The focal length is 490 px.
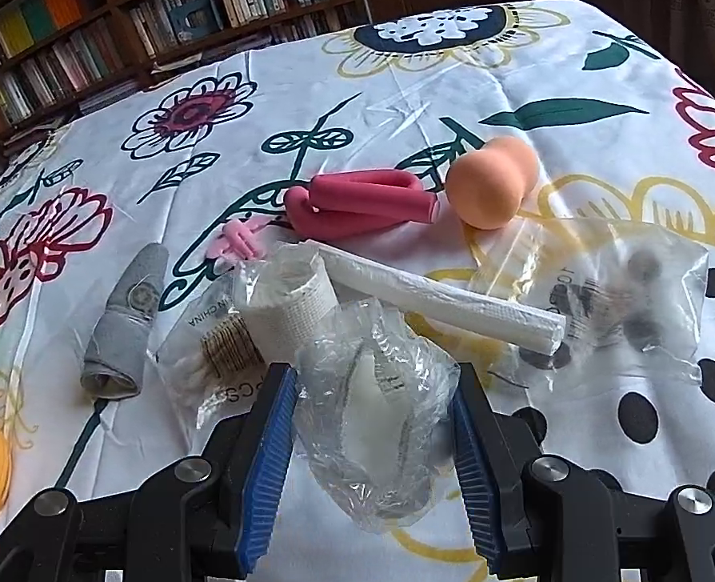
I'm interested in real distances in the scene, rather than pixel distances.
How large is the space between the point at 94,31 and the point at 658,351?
6.245ft

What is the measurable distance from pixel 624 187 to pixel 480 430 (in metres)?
0.196

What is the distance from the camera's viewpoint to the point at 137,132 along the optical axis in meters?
0.450

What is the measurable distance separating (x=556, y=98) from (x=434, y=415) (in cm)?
28.0

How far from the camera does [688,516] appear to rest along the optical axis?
0.061m

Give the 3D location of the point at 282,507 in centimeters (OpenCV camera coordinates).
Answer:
(-2.8, 8.0, 16.9)

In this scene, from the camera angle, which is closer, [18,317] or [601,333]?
[601,333]

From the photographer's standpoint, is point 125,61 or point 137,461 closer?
point 137,461

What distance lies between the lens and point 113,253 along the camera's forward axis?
0.308 metres

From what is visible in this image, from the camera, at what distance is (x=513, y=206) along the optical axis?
220mm

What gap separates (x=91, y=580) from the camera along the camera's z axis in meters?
0.065

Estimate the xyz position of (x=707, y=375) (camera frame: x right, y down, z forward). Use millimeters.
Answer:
(133, 36, 152)

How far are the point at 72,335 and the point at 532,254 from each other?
10.25 inches

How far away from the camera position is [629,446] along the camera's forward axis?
0.148 metres

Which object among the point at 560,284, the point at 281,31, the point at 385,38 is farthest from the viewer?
the point at 281,31

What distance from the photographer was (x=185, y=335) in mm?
217

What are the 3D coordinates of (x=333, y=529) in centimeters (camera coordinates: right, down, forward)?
(-0.9, 8.4, 15.8)

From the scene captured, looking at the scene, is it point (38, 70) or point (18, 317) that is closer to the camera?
point (18, 317)

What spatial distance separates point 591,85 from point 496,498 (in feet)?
1.076

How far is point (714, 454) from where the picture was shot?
0.436 ft

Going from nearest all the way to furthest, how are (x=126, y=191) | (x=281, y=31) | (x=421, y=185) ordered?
(x=421, y=185) → (x=126, y=191) → (x=281, y=31)

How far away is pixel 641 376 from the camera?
6.41 inches

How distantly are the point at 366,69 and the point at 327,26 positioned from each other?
4.160 feet
